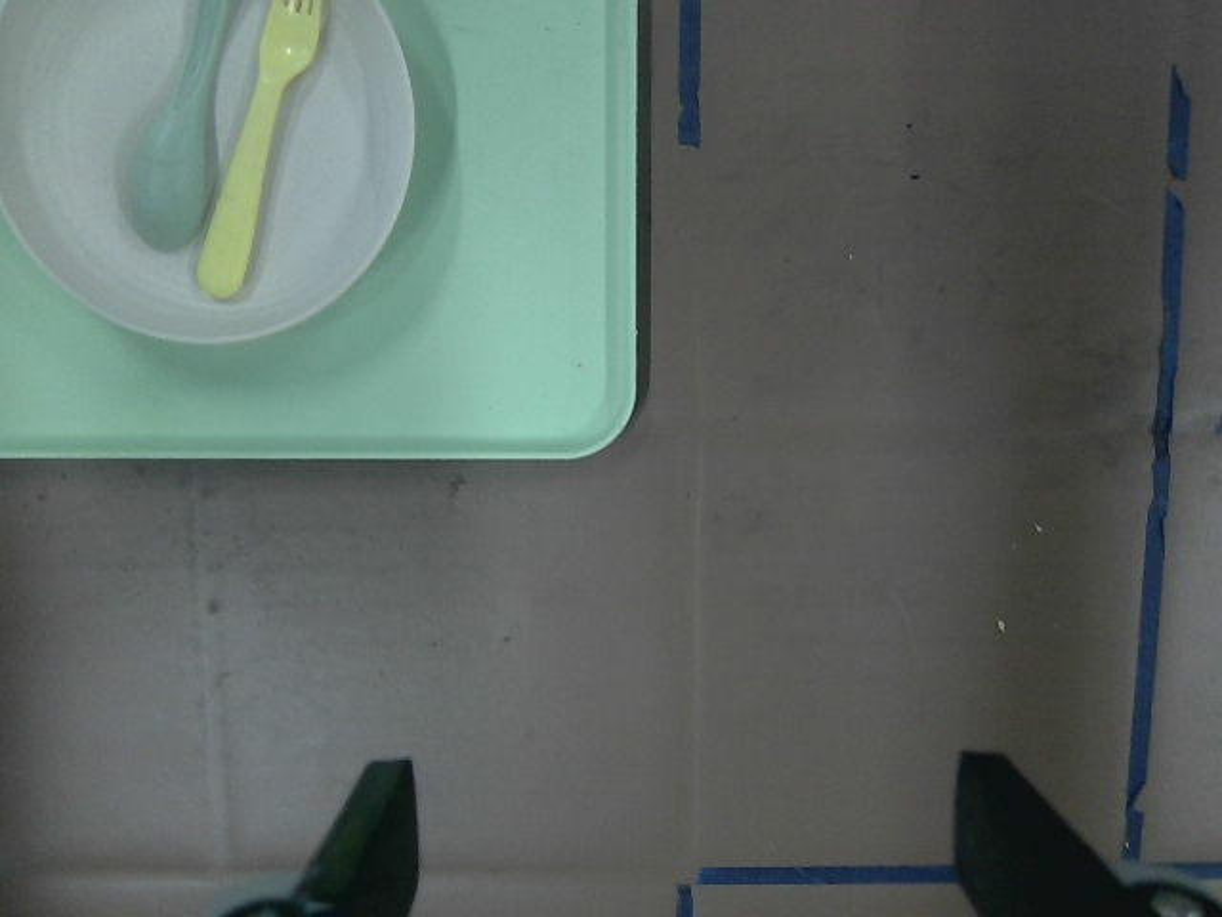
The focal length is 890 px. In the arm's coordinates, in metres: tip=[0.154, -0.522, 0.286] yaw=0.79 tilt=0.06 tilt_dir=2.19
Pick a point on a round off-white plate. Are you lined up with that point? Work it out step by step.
Round off-white plate: at (86, 65)
Spot straight below the gripper: (639, 549)
Error right in the image: about -0.255 m
Error up in the image: about 0.236 m
Image right, in the arm's axes = (cos(yaw), sin(yaw)) = (cos(0.79), sin(0.79)) = (0.704, 0.710)
Image up, in the arm's axes = (-sin(yaw), cos(yaw)) = (-0.710, 0.704)
Move = error right * image right + error up * image up = -0.255 * (0.704, 0.710) + 0.236 * (-0.710, 0.704) = (-0.347, -0.015) m
Target = tip + move = (0.154, -0.522) + (-0.347, -0.015) = (-0.193, -0.537) m
Distance to move = sqrt((-0.347)^2 + (-0.015)^2) = 0.347 m
Lined up (within 0.02 m)? 0.347 >= 0.02, so no
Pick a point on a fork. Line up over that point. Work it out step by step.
Fork: at (291, 42)
Spot straight below the gripper: (639, 549)
Error right in the image: about -0.157 m
Error up in the image: about 0.243 m
Image right, in the arm's axes = (cos(yaw), sin(yaw)) = (cos(0.79), sin(0.79)) = (0.704, 0.710)
Image up, in the arm's axes = (-sin(yaw), cos(yaw)) = (-0.710, 0.704)
Move = error right * image right + error up * image up = -0.157 * (0.704, 0.710) + 0.243 * (-0.710, 0.704) = (-0.283, 0.060) m
Target = tip + move = (0.154, -0.522) + (-0.283, 0.060) = (-0.129, -0.462) m
Distance to move = sqrt((-0.283)^2 + 0.060^2) = 0.289 m
Lined up to begin with (within 0.02 m)? 0.289 >= 0.02, so no
